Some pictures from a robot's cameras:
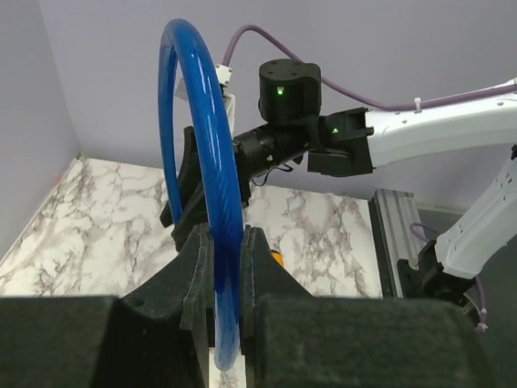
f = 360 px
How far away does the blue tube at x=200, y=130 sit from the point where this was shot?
11.5 centimetres
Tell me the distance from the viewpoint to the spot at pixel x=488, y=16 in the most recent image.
58.2 centimetres
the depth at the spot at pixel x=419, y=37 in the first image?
61.9 centimetres
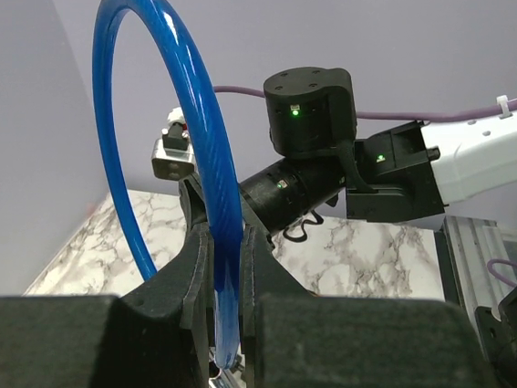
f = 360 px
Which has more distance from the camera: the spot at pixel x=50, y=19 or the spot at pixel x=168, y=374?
the spot at pixel x=50, y=19
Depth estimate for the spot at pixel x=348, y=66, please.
58.2 centimetres
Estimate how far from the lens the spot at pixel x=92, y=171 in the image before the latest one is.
83.0 centimetres
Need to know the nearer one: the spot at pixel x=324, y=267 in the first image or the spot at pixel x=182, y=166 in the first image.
the spot at pixel x=182, y=166 in the first image
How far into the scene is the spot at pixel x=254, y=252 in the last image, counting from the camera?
11.0 centimetres
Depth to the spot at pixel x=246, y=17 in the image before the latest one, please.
62.9 centimetres
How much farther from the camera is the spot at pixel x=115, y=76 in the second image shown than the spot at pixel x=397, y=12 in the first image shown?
10.5 centimetres
